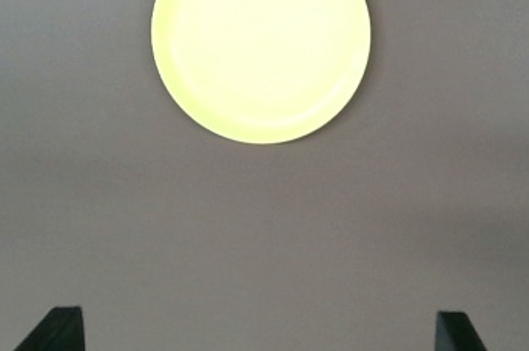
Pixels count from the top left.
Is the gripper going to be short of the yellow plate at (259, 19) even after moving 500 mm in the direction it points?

No

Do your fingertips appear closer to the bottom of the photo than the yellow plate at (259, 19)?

Yes

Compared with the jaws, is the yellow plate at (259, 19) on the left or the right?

left

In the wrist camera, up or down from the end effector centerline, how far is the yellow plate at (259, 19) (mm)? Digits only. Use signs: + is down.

-94

